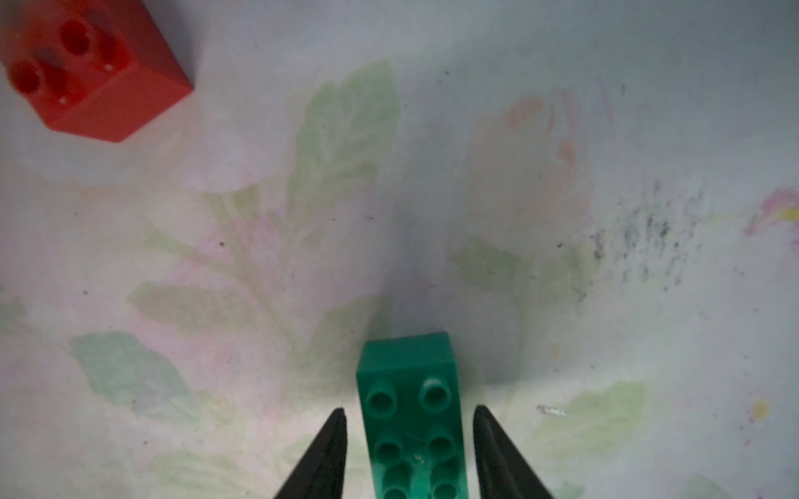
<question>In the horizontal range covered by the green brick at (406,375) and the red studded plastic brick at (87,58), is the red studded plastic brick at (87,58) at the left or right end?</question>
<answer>left</answer>
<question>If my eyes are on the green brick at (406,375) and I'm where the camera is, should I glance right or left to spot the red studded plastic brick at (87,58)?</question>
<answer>left</answer>
